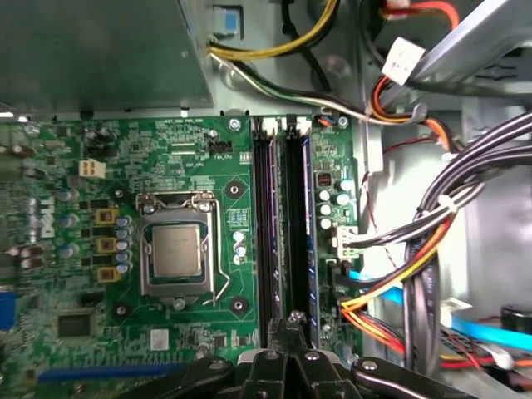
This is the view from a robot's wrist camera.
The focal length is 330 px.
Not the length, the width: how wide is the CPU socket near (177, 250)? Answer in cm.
4.9cm.
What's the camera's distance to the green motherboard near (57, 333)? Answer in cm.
20.7cm.
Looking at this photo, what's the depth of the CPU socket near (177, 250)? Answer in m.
0.208m.
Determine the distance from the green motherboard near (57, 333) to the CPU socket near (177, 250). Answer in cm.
9.3cm.
